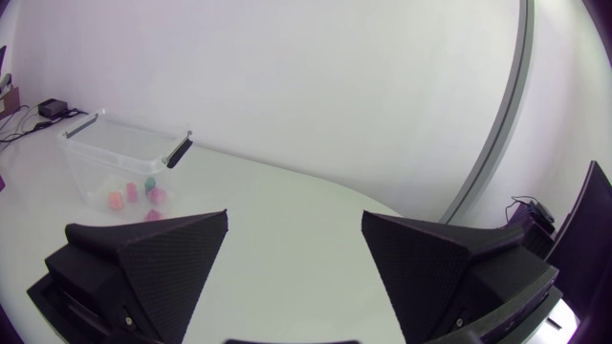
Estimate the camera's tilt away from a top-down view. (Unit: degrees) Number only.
61
